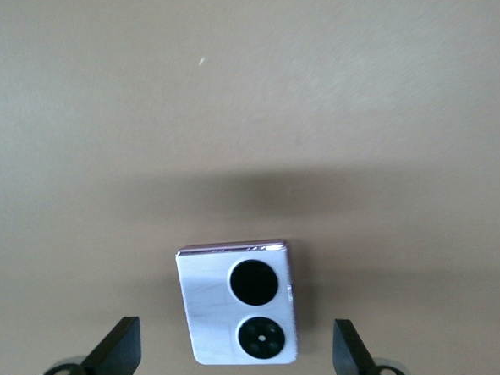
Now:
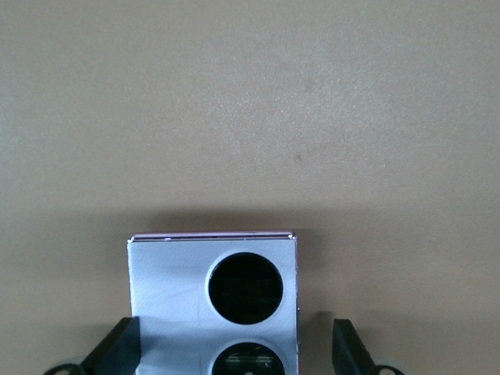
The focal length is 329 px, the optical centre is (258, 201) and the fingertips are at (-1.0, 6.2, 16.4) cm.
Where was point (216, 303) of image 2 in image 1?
[236, 292]
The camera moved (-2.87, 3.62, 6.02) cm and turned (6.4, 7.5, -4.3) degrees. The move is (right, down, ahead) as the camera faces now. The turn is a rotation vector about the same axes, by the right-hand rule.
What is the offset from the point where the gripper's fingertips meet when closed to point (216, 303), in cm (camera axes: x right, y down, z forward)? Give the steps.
Same point in image 1: (236, 292)
Lens distortion: small
With the camera's turn undone = (236, 292) rotated by (-6.4, -7.5, 4.3) degrees = (182, 332)
Disparity in x = 182 − 216 = -34 px
Pixels from centre = 182 − 258 = -76 px
Depth = (focal length × move right − pixels from centre × move ahead) / disparity = (329 × (-2.87) − (-76) × 6.02) / (-34) = (-944.23 − (-457.52)) / (-34) = -486.71 / (-34) = 14.3 cm
Right of the camera = (x − centre x) × depth / focal length = (216 − 258) × 14.3 / 329 = -1.8 cm
Down from the camera = (y − centre y) × depth / focal length = (303 − 201) × 14.3 / 329 = 4.4 cm
Offset = (right, down, depth) − fingertips = (-1.8, 4.4, 14.3) − (-1.0, 6.2, 16.4) = (-0.8, -1.8, -2.1) cm
Is that point where the fingertips would close? no
